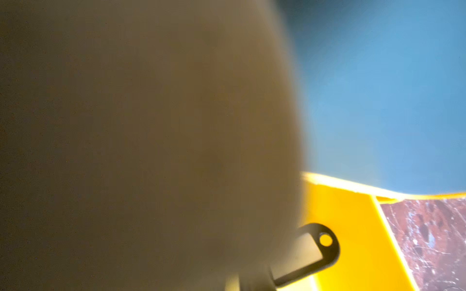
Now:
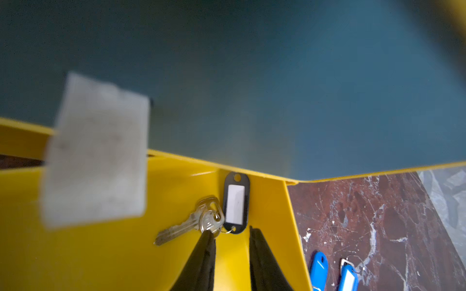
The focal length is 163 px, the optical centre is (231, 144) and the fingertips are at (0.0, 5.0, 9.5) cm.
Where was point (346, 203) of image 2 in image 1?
[427, 215]
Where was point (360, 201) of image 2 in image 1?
[444, 211]
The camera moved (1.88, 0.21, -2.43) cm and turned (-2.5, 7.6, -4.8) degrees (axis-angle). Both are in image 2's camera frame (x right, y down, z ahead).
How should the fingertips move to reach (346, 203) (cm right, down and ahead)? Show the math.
Match in image 1: (427, 215)
Lens distortion: small
With the camera's turn undone = (427, 215) rotated by (2.5, -7.6, 4.8) degrees = (373, 211)
Parallax in x = 373 - 346 = 27 px
Pixels from centre = 373 - 231 = 142 px
Depth = (focal length * move right - pixels from centre * move ahead) / parallax = (163 * 1.88 - 142 * (-2.43)) / 27 = (306.44 - (-345.06)) / 27 = 651.5 / 27 = 24.1 cm
Right of the camera: about 17.0 cm
Down from the camera: about 8.2 cm
From the fingertips = (right, down, depth) - fingertips = (17.0, 8.2, 24.1) - (0.0, 5.0, 9.5) = (17.0, 3.2, 14.6) cm
If I closed now, would that point be between the fingertips? no
